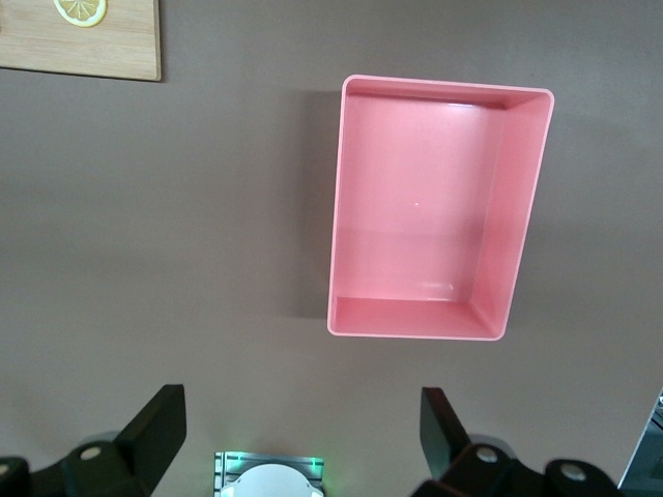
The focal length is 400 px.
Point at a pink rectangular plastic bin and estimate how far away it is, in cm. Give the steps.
Pixel: (440, 157)
Edge pixels: (335, 204), (529, 217)
Size in pixels = sqrt((529 - 335)^2 + (217 - 204)^2) = 194 px
Actual size ≈ 25.3 cm
Depth = focal length * actual size / size in pixels = 400 * 25.3 / 194 = 52.2 cm
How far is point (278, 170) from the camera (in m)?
0.56
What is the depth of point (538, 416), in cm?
70.6
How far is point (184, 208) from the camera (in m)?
0.57
